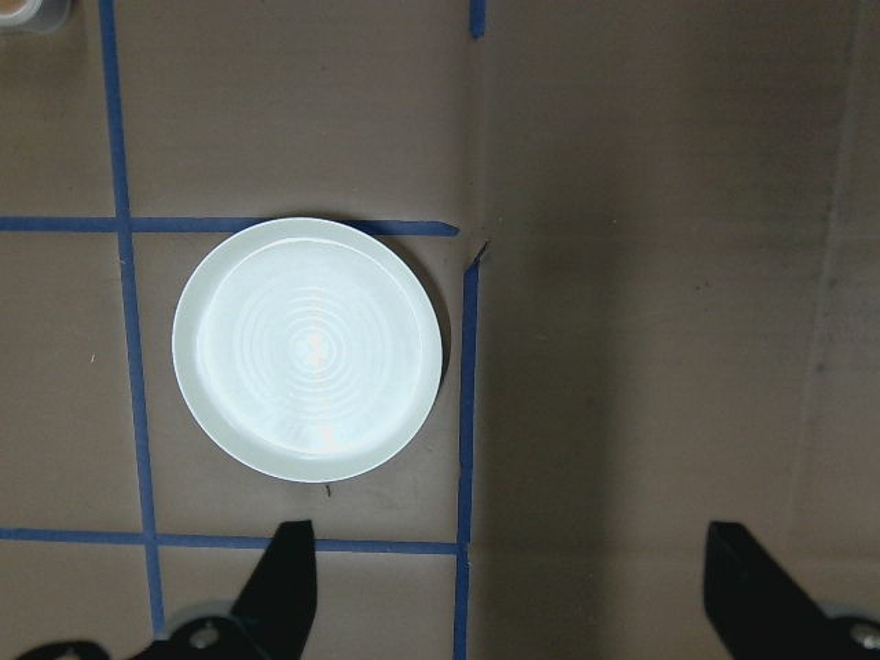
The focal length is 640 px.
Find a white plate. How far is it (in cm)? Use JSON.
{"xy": [307, 347], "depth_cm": 44.4}
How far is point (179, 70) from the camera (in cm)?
41.2
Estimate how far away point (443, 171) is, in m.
0.418
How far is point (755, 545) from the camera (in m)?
0.126
